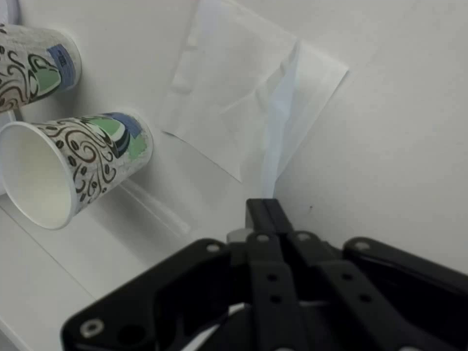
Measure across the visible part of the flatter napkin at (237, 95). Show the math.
True size ≈ 12.4 cm
Endpoints: (203, 154), (278, 27)
Size in pixels = √((278 − 203)² + (154 − 27)²) = 147 px
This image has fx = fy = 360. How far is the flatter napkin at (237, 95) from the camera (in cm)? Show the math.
Depth = focal length × true size / size in pixels = 360 × 12.4 / 147 = 30.4 cm
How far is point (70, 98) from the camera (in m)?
0.394
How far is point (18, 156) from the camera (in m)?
0.296
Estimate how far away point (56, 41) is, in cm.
34.0
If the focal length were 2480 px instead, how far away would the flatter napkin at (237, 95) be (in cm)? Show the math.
Depth = focal length × true size / size in pixels = 2480 × 12.4 / 147 = 209.2 cm
